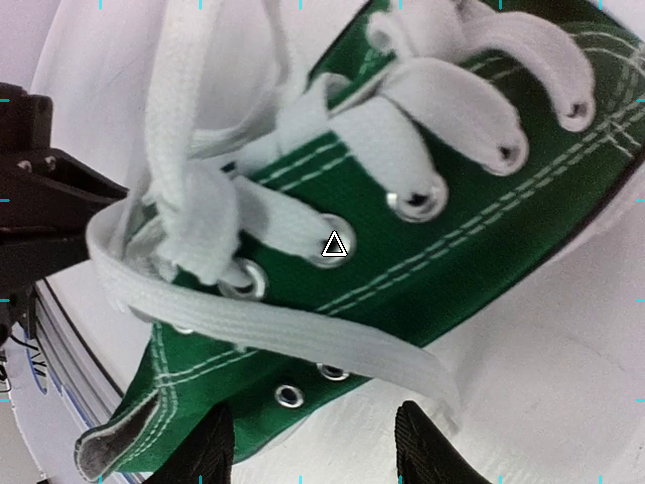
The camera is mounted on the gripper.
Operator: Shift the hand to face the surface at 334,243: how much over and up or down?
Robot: 0.1 cm right and 6.2 cm up
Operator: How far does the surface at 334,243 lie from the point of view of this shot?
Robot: around 5.8 cm
